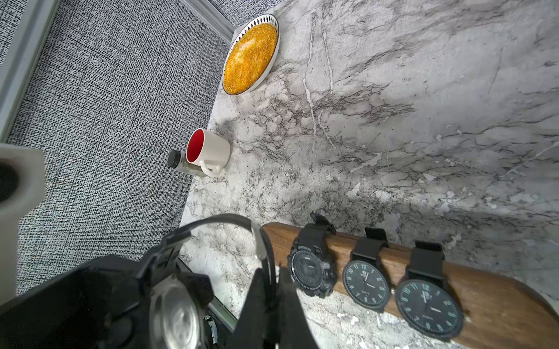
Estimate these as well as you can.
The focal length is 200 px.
the watch at pixel column 428, row 306 or the black round-dialled wristwatch at pixel column 365, row 278 nearer to camera The watch.
